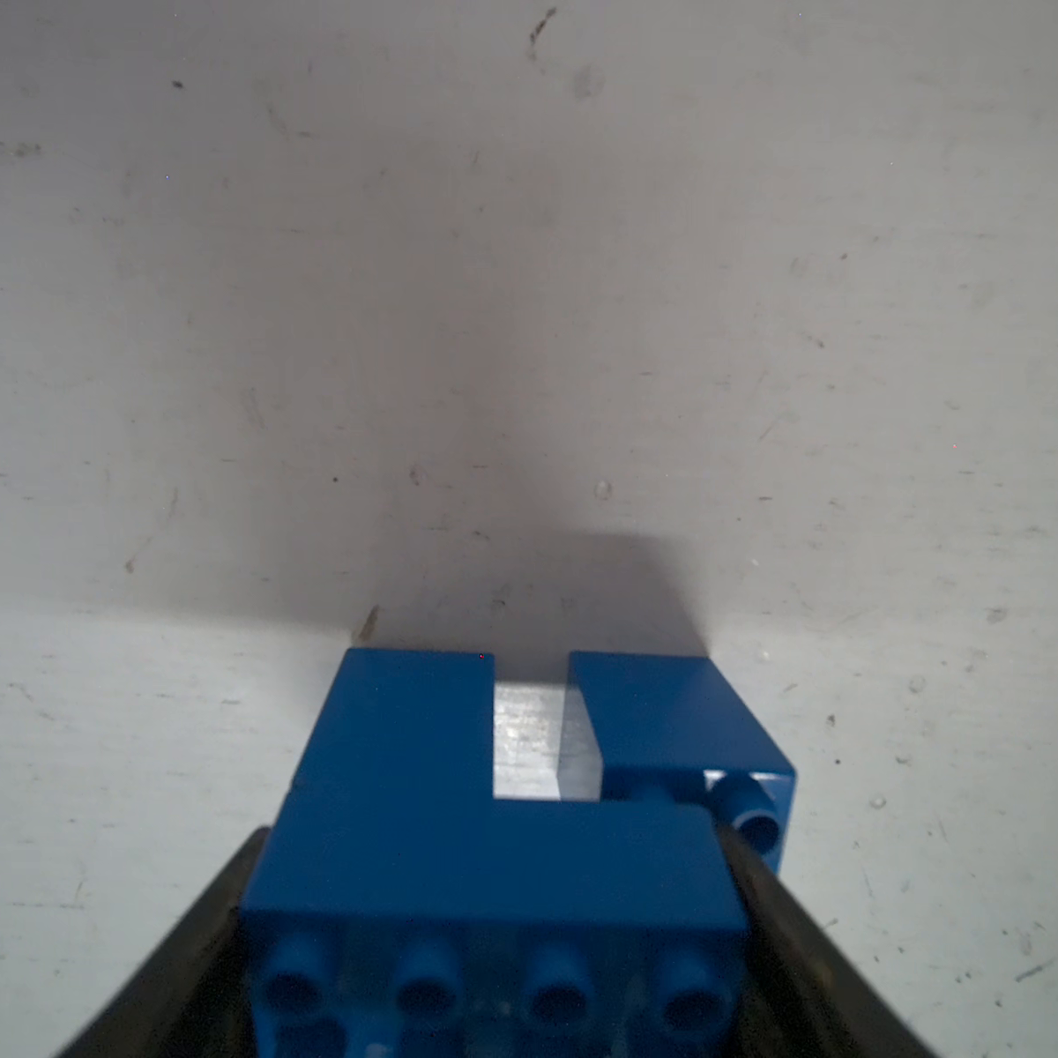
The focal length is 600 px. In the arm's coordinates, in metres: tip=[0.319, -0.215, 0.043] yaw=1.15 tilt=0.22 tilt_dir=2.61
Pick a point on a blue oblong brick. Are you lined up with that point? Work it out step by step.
Blue oblong brick: at (488, 880)
Spot straight below the gripper: (487, 853)
Gap right in the picture ≈ -0.001 m
Gap up in the picture ≈ 0.017 m (measured parallel to the ground, though from here the point appears below the landing spot)
Picture right, in the arm's axes = (cos(yaw), sin(yaw)) = (cos(1.15), sin(1.15)) = (0.408, 0.913)
Picture up, in the arm's axes = (-sin(yaw), cos(yaw)) = (-0.913, 0.408)
Move = gap right * picture right + gap up * picture up = -0.001 * (0.408, 0.913) + 0.017 * (-0.913, 0.408) = (-0.016, 0.006) m
Target = tip + move = (0.319, -0.215) + (-0.016, 0.006) = (0.303, -0.209) m
Distance to move = sqrt((-0.016)^2 + 0.006^2) = 0.017 m
Lined up (within 0.02 m)? 0.017 < 0.02, so yes
